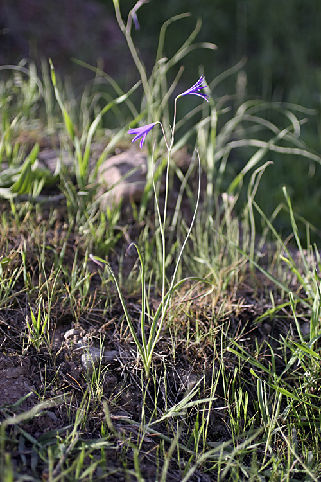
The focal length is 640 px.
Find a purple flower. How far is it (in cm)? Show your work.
Position in the image: (141, 132)
Endpoints: (131, 141), (157, 122)
Apparent size = √((157 − 131)² + (141 − 122)²) = 32 px
Actual size ≈ 2.7 cm
Distance from the camera = focal length × actual size ÷ apparent size = 640 × 2.7 ÷ 32 = 54.0 cm
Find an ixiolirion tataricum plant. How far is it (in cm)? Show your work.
Position in the image: (167, 293)
Endpoints: (146, 375), (200, 77)
Apparent size = √((200 − 146)² + (375 − 77)²) = 303 px
Actual size ≈ 29.6 cm
Distance from the camera = focal length × actual size ÷ apparent size = 640 × 29.6 ÷ 303 = 62.5 cm
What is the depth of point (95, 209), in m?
0.842
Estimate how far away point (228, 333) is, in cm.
70.6
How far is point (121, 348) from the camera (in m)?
0.667
